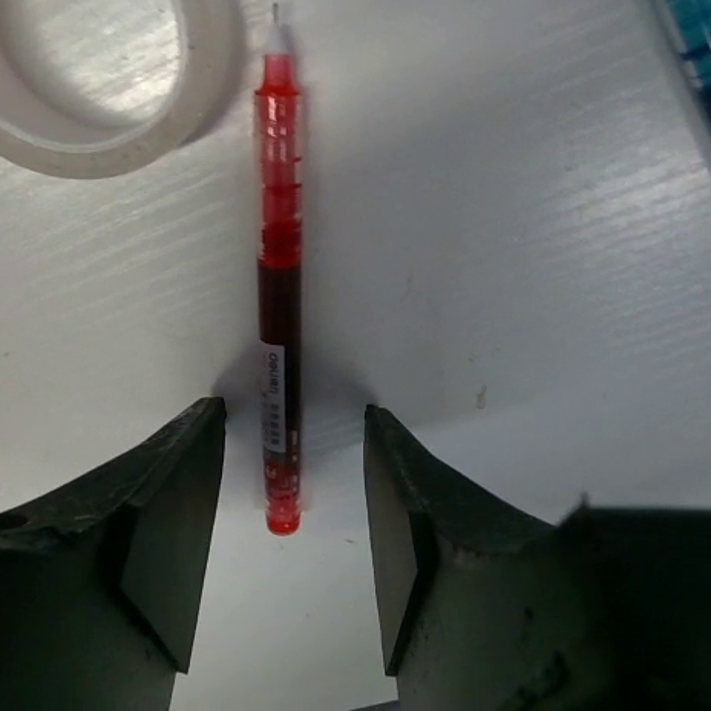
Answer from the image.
Can you estimate how far the red pen seen at (278, 97) is from the blue pen seen at (701, 20)?
7.4 centimetres.

Along its longest axis, how long is the red pen seen at (278, 97)?
12.5 centimetres.

What is the distance between the camera and the red pen seen at (278, 97)?
11.1 centimetres.

